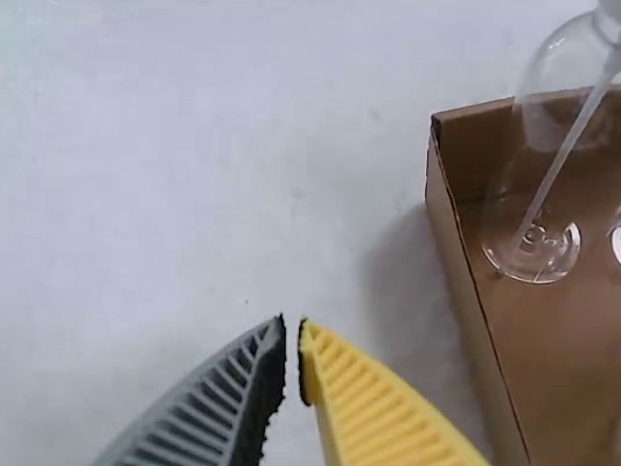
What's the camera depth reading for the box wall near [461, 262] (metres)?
I'd estimate 0.151 m.
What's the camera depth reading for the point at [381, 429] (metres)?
I'd estimate 0.093 m.
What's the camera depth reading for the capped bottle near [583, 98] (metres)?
I'd estimate 0.126 m.
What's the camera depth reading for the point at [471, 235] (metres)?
I'd estimate 0.193 m.
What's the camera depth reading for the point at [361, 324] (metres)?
I'd estimate 0.181 m.
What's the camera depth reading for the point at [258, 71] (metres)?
I'd estimate 0.232 m.
